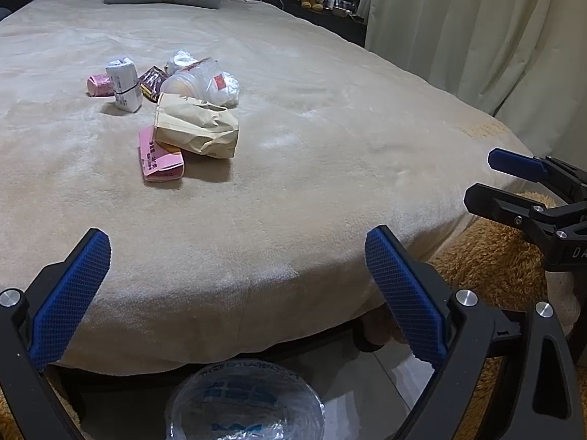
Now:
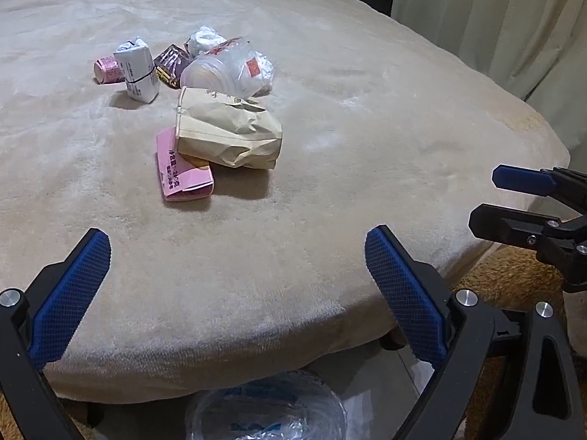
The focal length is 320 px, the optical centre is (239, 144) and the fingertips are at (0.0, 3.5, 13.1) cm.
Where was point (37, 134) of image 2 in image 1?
[40, 130]
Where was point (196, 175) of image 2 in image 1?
[170, 158]
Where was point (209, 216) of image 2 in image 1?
[180, 194]
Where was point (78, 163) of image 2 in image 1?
[74, 151]
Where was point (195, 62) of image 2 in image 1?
[172, 77]
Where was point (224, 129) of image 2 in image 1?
[193, 124]
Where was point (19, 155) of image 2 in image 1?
[25, 143]
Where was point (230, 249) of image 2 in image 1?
[196, 218]
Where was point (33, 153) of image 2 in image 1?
[37, 142]
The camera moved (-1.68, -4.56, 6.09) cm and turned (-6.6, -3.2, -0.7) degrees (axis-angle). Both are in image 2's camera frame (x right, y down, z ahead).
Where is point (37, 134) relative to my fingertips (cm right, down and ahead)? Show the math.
Same point in image 1: (40, 130)
Lens distortion: large, but it has little effect on this depth
With the camera's turn undone = (40, 130) rotated by (6.6, 3.2, 0.7) degrees = (62, 91)
Disparity in y = 91 - 134 = -43 px
Pixels from centre = 91 - 144 = -53 px
Depth = (focal length * move down - pixels from centre * move ahead) / disparity = (320 * (-4.56) - (-53) * 6.09) / (-43) = (-1459.2 - (-322.77)) / (-43) = -1136.43 / (-43) = 26.4 cm
Right of the camera ~ -19.4 cm
Down from the camera ~ -0.9 cm
From the fingertips = (right, down, depth) - fingertips = (-19.4, -0.9, 26.4) - (0.0, 3.5, 13.1) = (-19.4, -4.4, 13.3) cm
Would closing now pinch that exact spot? no
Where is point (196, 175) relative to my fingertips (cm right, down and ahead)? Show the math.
Same point in image 1: (170, 158)
Lens distortion: small
With the camera's turn undone = (170, 158) rotated by (6.6, 3.2, 0.7) degrees = (188, 120)
Disparity in y = 120 - 175 = -55 px
Pixels from centre = 120 - 144 = -24 px
Depth = (focal length * move down - pixels from centre * move ahead) / disparity = (320 * (-4.56) - (-24) * 6.09) / (-55) = (-1459.2 - (-146.16)) / (-55) = -1313.04 / (-55) = 23.9 cm
Right of the camera = (x - centre x) * depth / focal length = (196 - 239) * 23.9 / 320 = -3.2 cm
Down from the camera = (y - centre y) * depth / focal length = (175 - 144) * 23.9 / 320 = 2.3 cm
From the fingertips = (right, down, depth) - fingertips = (-3.2, 2.3, 23.9) - (0.0, 3.5, 13.1) = (-3.2, -1.2, 10.8) cm
Would closing now pinch that exact spot? no
